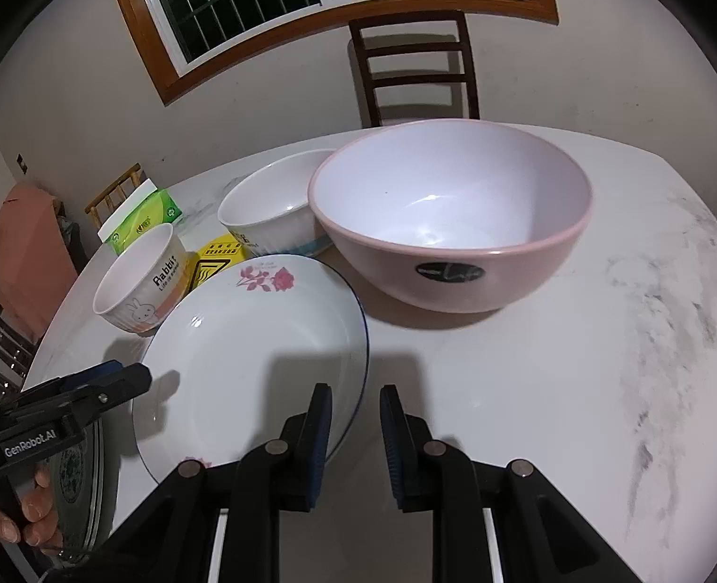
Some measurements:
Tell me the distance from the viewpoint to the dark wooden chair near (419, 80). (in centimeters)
Maybe 68.9 cm.
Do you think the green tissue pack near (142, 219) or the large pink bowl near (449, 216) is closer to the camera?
The large pink bowl, I think.
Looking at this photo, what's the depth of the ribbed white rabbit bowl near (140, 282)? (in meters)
Maybe 0.181 m.
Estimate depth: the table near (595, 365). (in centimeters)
That's 12.2 cm.
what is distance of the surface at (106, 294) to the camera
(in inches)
It's 8.5 in away.
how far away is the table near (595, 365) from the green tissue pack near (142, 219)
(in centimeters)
~56.3 cm
